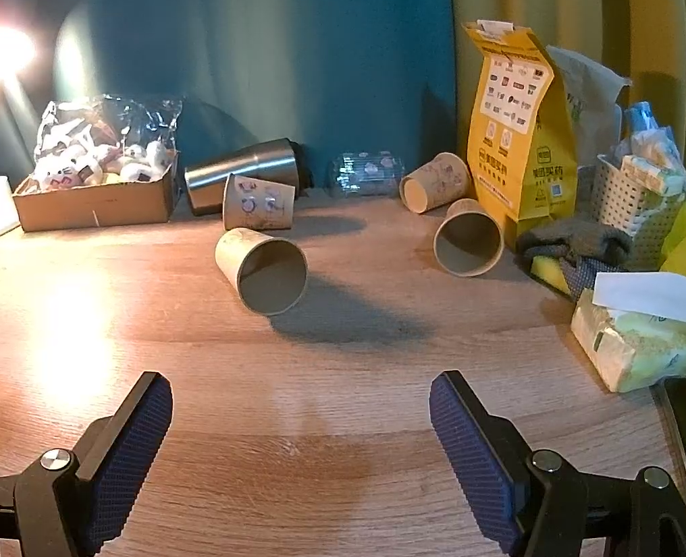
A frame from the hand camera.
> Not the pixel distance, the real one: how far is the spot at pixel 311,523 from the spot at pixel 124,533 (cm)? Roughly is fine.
About 12 centimetres, straight-line.
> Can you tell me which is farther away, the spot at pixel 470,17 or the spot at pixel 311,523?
the spot at pixel 470,17
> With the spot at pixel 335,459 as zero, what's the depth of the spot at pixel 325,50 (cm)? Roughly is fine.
The spot at pixel 325,50 is farther by 27 centimetres.
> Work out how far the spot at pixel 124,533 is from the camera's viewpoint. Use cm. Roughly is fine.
The camera is 20 centimetres from the spot at pixel 124,533.
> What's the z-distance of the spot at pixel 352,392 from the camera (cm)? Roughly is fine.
31 centimetres.
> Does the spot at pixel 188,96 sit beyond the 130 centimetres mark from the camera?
No
